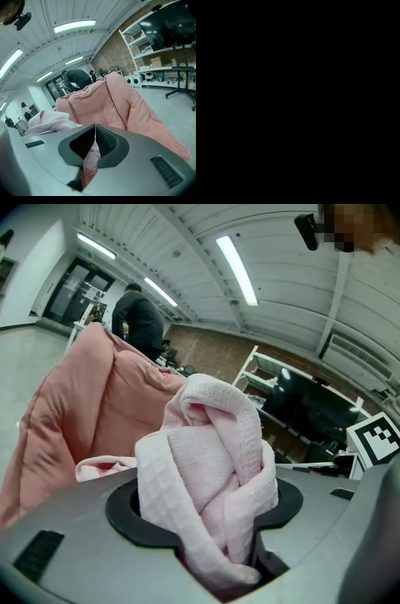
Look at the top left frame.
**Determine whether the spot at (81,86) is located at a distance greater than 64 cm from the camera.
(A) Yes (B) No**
A

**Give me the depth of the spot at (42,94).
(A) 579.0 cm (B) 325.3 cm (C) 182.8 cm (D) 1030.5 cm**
B

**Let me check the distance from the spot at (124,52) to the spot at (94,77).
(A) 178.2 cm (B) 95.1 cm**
A

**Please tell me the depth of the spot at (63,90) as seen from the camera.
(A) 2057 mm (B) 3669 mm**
A

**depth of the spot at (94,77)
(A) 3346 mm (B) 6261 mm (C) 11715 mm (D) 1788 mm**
D

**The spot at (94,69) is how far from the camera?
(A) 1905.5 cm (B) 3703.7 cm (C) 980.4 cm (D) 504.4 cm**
D

